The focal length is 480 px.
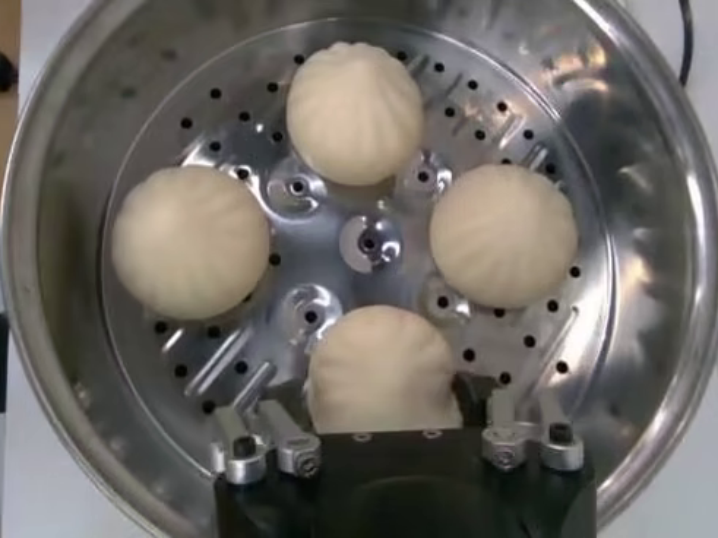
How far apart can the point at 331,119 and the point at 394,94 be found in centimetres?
3.2

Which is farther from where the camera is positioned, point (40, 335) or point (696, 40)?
point (696, 40)

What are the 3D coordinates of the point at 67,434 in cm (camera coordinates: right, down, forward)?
(-10.2, 5.8, 16.5)

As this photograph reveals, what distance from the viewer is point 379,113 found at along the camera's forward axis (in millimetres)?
224

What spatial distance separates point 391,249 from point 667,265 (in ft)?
0.425

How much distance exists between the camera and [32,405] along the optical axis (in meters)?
0.366

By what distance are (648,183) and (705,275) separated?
5.1 centimetres

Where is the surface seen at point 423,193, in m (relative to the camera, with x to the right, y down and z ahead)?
(0.034, -0.040, 0.260)

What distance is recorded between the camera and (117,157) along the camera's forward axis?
245 millimetres

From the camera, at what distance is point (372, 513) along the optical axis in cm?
12.6

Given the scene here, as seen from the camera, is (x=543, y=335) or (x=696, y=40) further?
(x=696, y=40)

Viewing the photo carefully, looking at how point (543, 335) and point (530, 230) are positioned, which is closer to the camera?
point (530, 230)

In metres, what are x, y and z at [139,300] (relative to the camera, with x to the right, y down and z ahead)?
(-0.104, 0.015, 0.226)

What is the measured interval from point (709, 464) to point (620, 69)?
14.41 inches

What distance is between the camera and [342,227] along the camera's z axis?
0.837 ft

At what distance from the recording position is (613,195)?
0.247 metres

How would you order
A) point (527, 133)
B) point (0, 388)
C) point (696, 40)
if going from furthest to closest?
point (0, 388), point (696, 40), point (527, 133)

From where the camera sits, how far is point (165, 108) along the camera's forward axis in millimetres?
258

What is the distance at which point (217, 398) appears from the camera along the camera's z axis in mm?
243

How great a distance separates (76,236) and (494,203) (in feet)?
0.638

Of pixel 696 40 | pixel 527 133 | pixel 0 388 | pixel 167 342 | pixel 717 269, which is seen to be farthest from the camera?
pixel 0 388

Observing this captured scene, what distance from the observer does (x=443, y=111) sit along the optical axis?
0.269m

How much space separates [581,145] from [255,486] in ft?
0.742
